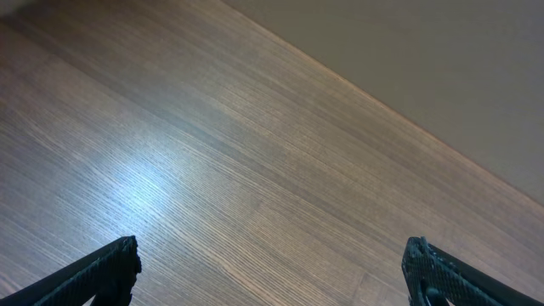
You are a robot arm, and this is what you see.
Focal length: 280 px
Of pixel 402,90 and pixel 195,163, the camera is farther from pixel 402,90.
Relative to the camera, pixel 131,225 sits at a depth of 33 cm.
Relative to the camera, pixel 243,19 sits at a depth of 52 cm.
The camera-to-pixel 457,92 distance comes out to 42 cm.
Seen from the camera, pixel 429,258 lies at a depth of 8 cm.
